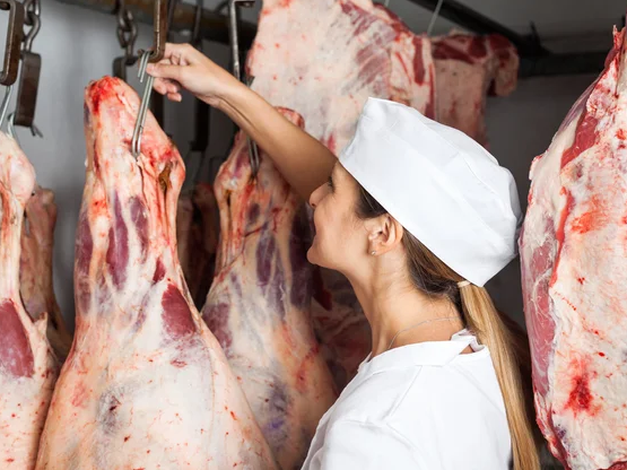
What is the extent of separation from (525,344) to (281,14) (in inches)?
39.8

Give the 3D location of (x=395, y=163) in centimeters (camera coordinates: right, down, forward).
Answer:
(14, -13, 147)

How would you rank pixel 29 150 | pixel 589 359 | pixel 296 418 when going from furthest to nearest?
pixel 29 150 > pixel 296 418 > pixel 589 359

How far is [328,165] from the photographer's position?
1.86m

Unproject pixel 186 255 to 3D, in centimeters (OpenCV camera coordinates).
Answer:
(-32, 5, 211)

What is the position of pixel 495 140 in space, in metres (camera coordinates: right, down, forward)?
(0.64, -0.33, 2.95)

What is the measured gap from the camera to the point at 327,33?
2.15 meters

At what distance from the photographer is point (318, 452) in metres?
1.35

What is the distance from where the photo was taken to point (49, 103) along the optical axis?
2.08 metres

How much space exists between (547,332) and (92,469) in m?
0.81

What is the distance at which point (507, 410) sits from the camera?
150 cm

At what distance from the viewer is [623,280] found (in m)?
1.31

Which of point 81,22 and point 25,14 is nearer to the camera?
point 25,14

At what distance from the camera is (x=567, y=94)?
280 centimetres

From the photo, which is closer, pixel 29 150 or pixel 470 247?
pixel 470 247

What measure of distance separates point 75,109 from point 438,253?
111 cm

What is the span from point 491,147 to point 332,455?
1911 millimetres

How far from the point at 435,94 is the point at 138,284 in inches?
43.0

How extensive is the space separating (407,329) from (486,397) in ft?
0.59

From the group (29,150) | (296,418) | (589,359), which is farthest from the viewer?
(29,150)

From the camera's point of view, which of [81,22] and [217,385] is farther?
[81,22]

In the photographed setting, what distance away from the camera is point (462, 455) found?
136 cm

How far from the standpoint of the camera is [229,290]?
1782mm
